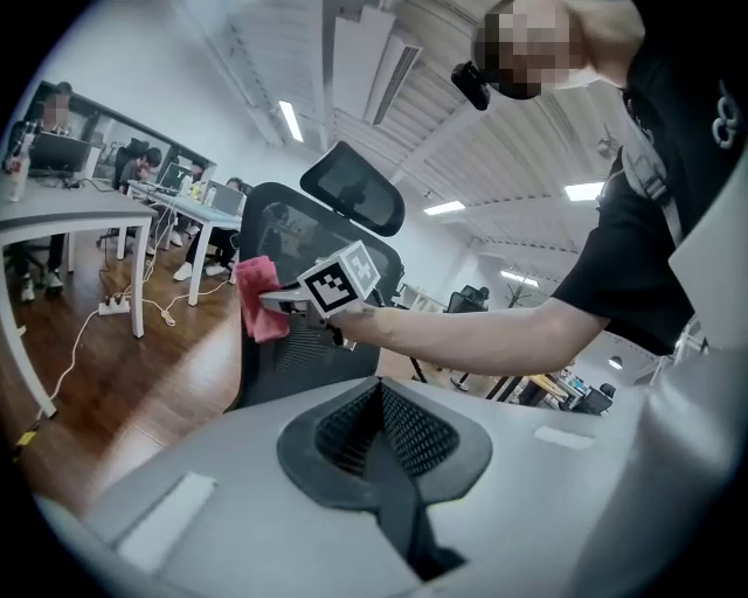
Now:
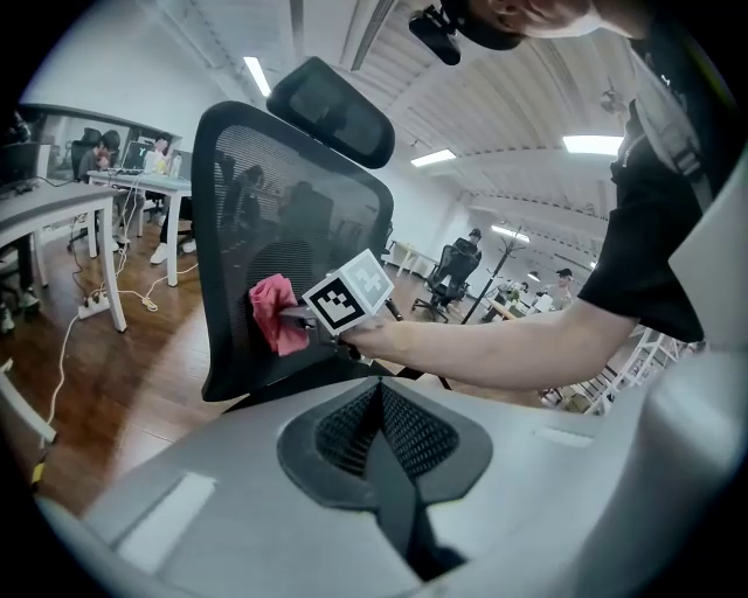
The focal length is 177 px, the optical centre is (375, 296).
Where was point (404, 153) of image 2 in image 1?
[418, 203]
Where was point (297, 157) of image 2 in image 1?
[323, 230]
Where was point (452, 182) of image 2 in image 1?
[463, 229]
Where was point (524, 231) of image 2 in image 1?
[532, 276]
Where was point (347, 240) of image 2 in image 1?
hidden
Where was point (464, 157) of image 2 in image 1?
[474, 206]
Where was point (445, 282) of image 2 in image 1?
hidden
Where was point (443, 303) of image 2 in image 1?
hidden
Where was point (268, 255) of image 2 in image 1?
hidden
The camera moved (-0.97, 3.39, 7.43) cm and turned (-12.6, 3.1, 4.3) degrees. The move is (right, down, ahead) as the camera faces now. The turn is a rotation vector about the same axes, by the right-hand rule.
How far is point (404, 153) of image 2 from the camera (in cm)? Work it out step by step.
Match in image 1: (418, 203)
Lens distortion: too large to triangulate
Depth by eye ≈ 316.1 cm
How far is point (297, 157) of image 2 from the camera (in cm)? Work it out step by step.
Match in image 1: (323, 230)
Lens distortion: too large to triangulate
Depth by eye ≈ 25.7 cm
